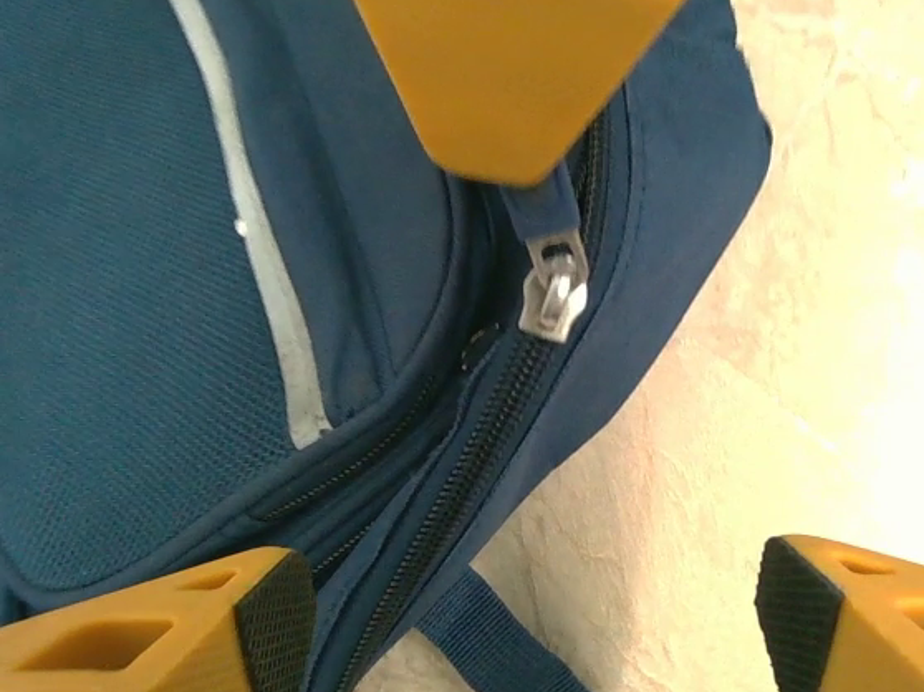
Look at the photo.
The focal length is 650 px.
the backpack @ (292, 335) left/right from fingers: 5.5 centimetres to the left.
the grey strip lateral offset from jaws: 4.9 centimetres to the left.
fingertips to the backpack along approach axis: 6.1 centimetres.
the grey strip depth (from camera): 13.9 centimetres.
